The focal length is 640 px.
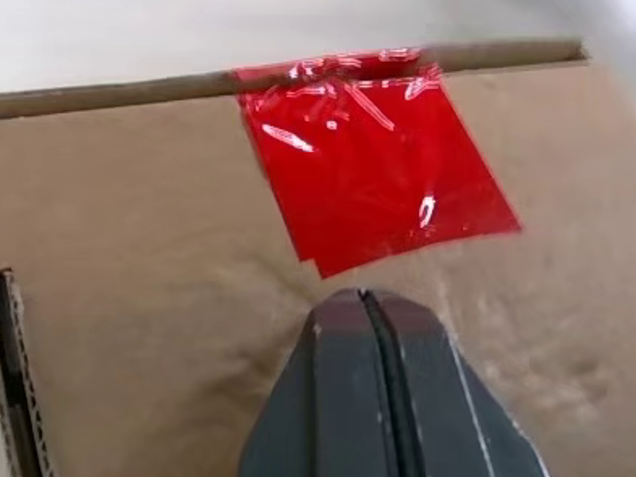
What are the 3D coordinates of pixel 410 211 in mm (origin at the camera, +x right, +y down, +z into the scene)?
(17, -5, 117)

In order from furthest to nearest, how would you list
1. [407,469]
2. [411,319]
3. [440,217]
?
[440,217]
[411,319]
[407,469]

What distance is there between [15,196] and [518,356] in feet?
0.279

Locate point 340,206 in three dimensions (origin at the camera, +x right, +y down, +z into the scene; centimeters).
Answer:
(0.4, -0.6, 11.5)

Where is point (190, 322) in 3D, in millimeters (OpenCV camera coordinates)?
(-19, 13, 96)

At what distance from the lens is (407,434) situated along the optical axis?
0.063 meters

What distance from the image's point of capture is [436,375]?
0.070 metres

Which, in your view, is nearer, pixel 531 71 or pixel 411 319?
pixel 411 319

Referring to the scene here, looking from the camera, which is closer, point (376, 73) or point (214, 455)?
point (214, 455)

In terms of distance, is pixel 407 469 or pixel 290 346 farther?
pixel 290 346

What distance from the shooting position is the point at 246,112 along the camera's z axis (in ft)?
0.390

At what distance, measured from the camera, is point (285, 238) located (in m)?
0.108

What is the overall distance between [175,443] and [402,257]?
1.94 inches

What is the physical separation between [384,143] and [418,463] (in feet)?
0.249

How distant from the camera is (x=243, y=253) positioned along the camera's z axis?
0.342 feet

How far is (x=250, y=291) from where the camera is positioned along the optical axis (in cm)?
10.1

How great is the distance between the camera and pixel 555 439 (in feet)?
0.324

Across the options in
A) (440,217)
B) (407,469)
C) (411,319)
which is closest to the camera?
(407,469)

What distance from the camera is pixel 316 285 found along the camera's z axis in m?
0.105

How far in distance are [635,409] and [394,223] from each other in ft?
0.169

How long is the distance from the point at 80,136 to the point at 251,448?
6.5cm

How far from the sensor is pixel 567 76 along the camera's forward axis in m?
0.150
